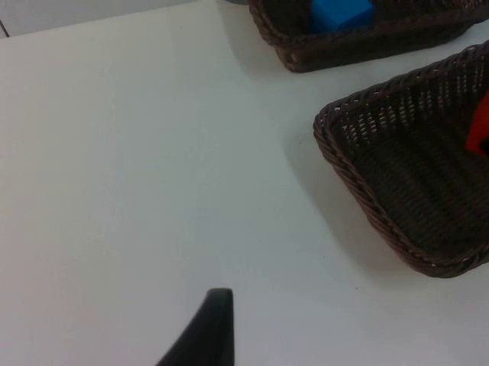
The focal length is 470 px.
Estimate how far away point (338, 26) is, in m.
0.515
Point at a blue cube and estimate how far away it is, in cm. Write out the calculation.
Location: (331, 15)
Edges: (310, 16), (372, 16)
Size in the image = 372 - 310 = 62 px
Physical size ≈ 6.9 cm
Depth = focal length × physical size / size in the image = 470 × 6.9 / 62 = 52.3 cm
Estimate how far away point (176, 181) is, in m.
0.487
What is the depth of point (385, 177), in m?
0.468
